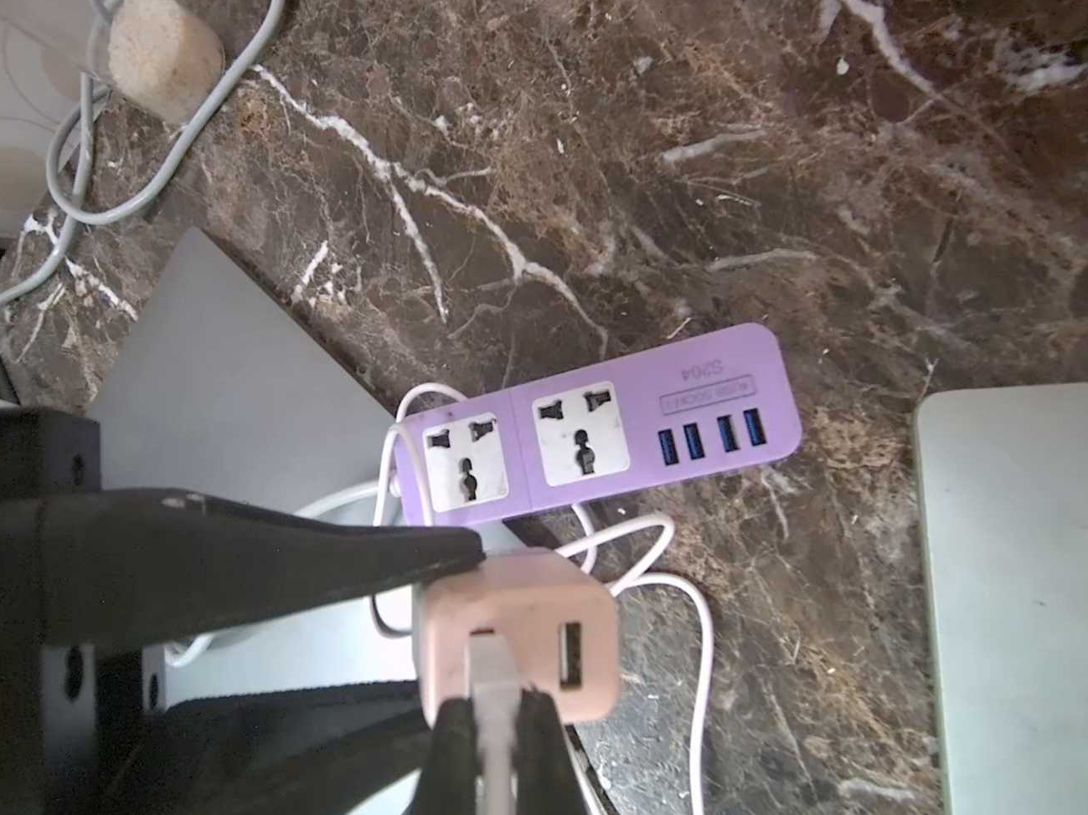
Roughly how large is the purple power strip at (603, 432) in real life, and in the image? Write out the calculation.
Actual size: about 14.3 cm
Edge pixels: (430, 478), (789, 384)
Size in the image = sqrt((789 - 430)^2 + (478 - 384)^2) = 371 px
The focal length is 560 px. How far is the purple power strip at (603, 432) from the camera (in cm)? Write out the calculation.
Distance from the camera = focal length * actual size / size in the image = 560 * 14.3 / 371 = 21.6 cm
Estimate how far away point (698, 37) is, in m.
0.257
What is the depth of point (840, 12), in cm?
23.6
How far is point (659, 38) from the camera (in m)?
0.263
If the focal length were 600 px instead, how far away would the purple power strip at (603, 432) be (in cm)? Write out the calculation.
Distance from the camera = focal length * actual size / size in the image = 600 * 14.3 / 371 = 23.1 cm
